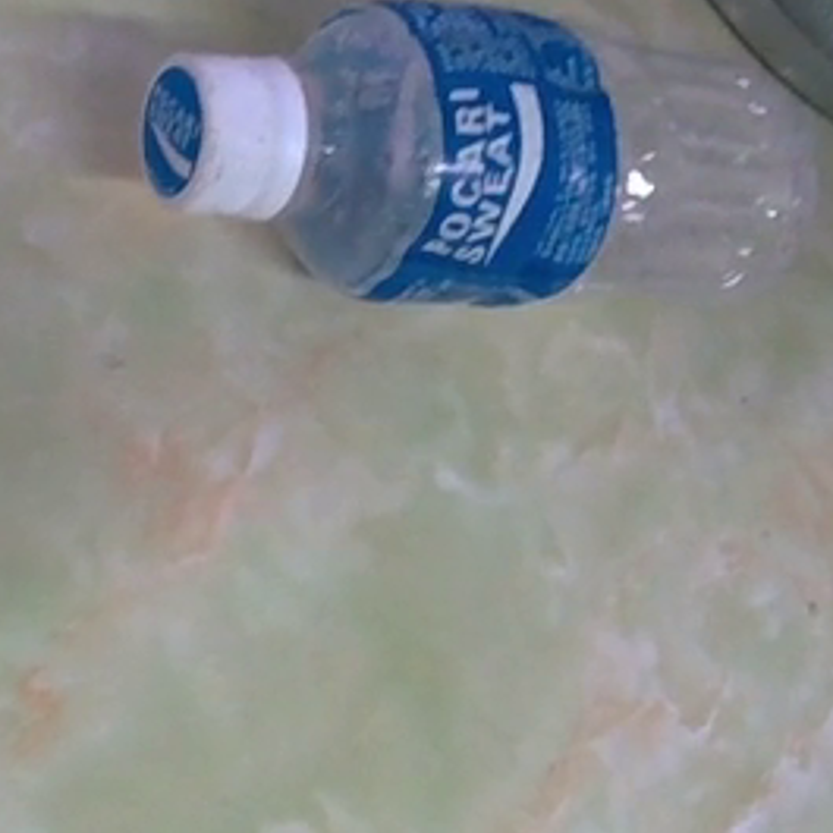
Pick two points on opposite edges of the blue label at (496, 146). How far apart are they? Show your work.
True size ≈ 6.0 cm
Edges: (488, 303), (504, 11)
Size in pixels = √((504 - 488)² + (303 - 11)²) = 292 px
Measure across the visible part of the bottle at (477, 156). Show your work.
True size ≈ 6.0 cm
Edges: (473, 303), (482, 8)
Size in pixels = √((482 - 473)² + (303 - 8)²) = 295 px
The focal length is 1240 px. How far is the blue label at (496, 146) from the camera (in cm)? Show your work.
Distance from the camera = focal length × true size / size in pixels = 1240 × 6.0 / 292 = 25.5 cm
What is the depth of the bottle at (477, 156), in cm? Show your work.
Distance from the camera = focal length × true size / size in pixels = 1240 × 6.0 / 295 = 25.2 cm
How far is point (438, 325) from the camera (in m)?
0.293
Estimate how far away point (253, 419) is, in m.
0.254
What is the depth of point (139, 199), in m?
0.259
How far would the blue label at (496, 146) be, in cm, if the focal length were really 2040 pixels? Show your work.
Distance from the camera = focal length × true size / size in pixels = 2040 × 6.0 / 292 = 41.9 cm
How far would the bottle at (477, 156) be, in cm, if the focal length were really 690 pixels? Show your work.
Distance from the camera = focal length × true size / size in pixels = 690 × 6.0 / 295 = 14.0 cm
